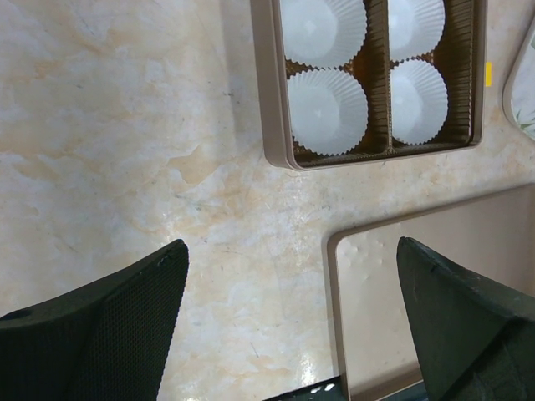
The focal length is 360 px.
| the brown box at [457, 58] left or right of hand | Right |
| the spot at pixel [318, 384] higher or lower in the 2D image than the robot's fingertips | Lower |
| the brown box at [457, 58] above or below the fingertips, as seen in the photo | Above |
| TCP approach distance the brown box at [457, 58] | 24.7 cm |
